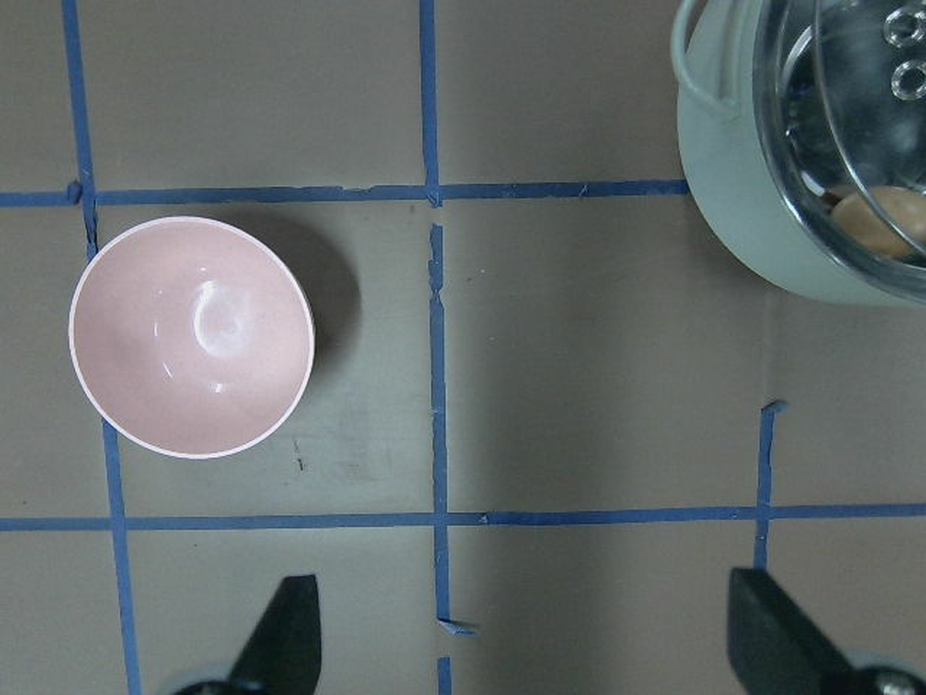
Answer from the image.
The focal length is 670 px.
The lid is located 41.5 centimetres from the end effector's fingertips.
